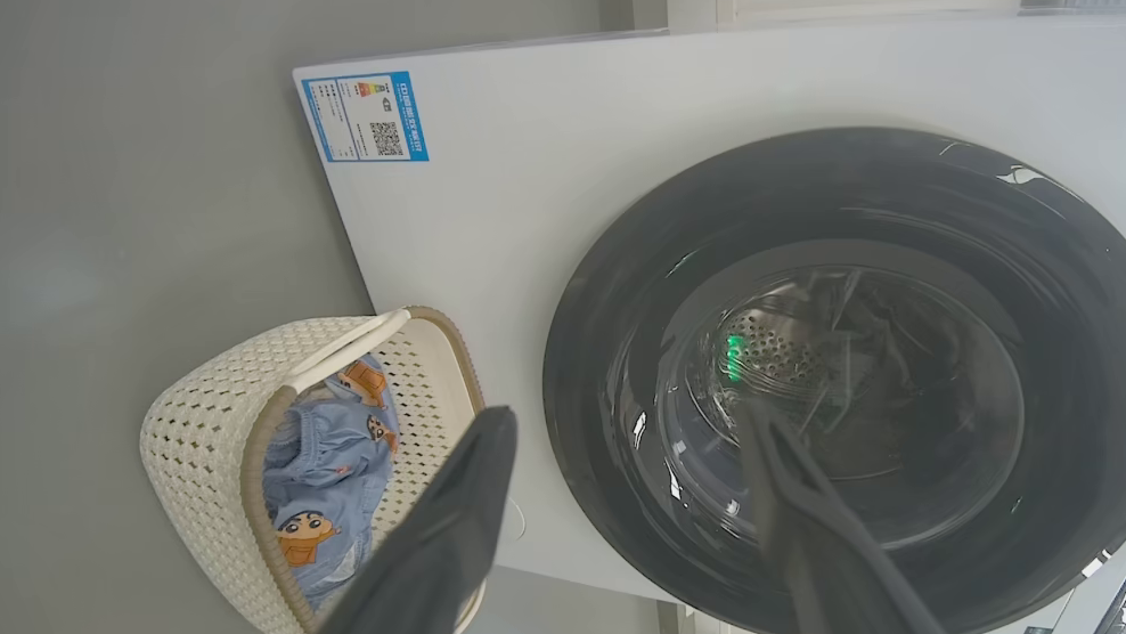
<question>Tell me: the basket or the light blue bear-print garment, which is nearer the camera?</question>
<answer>basket</answer>
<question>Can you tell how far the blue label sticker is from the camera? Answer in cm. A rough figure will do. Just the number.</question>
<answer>44</answer>
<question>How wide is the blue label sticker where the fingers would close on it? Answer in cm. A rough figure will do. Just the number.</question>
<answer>6</answer>
